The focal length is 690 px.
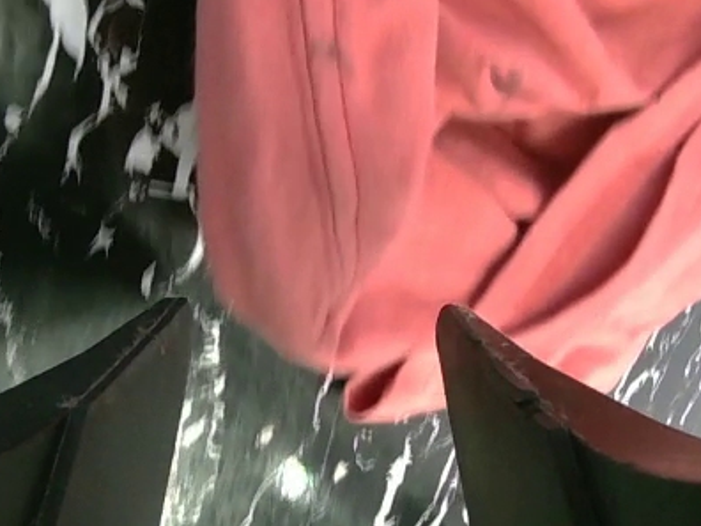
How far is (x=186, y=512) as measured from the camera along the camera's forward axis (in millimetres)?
199

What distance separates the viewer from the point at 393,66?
0.119m

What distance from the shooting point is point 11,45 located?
0.355 feet

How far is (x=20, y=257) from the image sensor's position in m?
0.127

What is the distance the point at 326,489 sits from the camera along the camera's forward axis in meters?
0.244

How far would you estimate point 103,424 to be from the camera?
9.2 cm

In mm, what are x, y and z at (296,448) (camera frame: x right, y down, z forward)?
(-17, 59, 220)

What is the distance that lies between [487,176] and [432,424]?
13.0cm

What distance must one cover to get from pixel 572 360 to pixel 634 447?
22.1 centimetres

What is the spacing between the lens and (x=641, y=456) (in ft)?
0.244

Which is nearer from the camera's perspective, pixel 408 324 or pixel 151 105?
pixel 151 105

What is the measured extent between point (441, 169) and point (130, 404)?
0.092 meters

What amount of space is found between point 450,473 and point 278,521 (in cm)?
10.0

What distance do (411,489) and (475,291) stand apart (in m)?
0.134

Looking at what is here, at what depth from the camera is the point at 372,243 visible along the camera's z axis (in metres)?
0.134

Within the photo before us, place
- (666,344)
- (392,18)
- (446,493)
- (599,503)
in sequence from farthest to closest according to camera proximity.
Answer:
(666,344) > (446,493) > (392,18) > (599,503)

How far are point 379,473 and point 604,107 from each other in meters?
0.159

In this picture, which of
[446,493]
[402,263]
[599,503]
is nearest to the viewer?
[599,503]

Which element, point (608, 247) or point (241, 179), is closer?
point (241, 179)

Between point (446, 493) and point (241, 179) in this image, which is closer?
point (241, 179)

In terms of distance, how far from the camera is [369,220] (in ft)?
0.430

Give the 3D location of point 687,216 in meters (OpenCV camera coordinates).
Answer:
(0.093, -0.013, 0.193)

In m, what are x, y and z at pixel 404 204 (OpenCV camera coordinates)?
(0.010, -0.011, 0.131)
